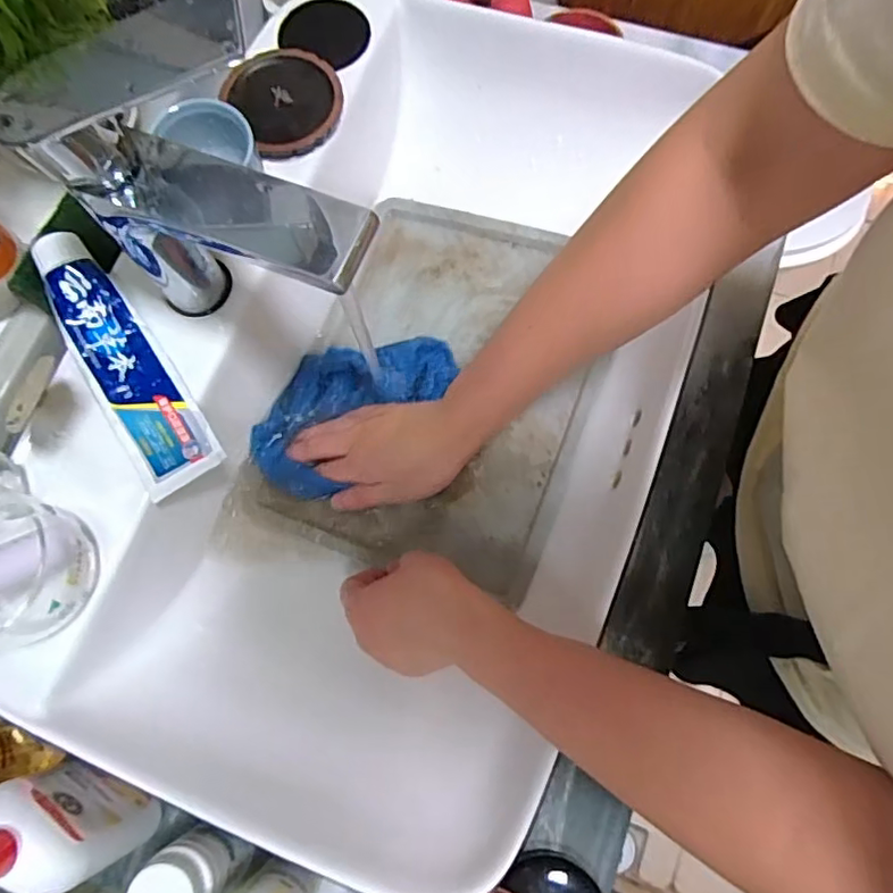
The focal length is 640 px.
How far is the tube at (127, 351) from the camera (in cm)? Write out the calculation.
Edges: (51, 232), (189, 483)
Physical span ≈ 18.7 cm
Span in pixels = √((189 - 51)² + (483 - 232)²) = 286 px
Depth = focal length × physical span / span in pixels = 640 × 18.7 / 286 = 41.8 cm
